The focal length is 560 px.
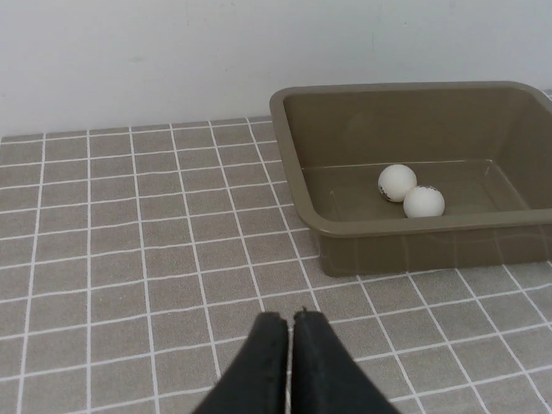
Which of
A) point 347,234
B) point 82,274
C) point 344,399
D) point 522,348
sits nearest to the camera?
point 344,399

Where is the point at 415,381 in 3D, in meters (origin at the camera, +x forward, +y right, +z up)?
(0.437, 0.109, -0.136)

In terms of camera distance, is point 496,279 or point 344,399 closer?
point 344,399

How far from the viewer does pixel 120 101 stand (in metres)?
0.664

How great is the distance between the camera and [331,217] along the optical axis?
57.2 centimetres

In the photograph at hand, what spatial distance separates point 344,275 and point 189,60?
31.3cm

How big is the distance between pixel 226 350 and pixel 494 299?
0.803ft

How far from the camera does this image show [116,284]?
498 mm

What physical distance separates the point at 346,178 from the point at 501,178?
17.7 centimetres

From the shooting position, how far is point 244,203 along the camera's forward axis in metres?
0.590

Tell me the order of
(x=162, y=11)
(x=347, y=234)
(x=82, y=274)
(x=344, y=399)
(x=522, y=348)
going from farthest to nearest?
(x=162, y=11) → (x=82, y=274) → (x=522, y=348) → (x=347, y=234) → (x=344, y=399)

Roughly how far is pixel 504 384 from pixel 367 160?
0.945ft

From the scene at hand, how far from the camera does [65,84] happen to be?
2.084 ft

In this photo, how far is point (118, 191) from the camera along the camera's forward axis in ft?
1.945

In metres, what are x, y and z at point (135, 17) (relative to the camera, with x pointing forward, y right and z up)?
(0.604, -0.149, 0.201)

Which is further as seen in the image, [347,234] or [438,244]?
[438,244]

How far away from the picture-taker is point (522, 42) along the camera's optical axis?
736mm

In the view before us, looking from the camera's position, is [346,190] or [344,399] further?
[346,190]

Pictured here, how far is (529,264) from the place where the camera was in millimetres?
540

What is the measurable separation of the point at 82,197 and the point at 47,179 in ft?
0.171

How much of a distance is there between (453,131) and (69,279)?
43.3 cm

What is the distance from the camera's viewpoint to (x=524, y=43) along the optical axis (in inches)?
29.00

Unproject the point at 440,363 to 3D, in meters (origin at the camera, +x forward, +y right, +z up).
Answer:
(0.452, 0.132, -0.126)
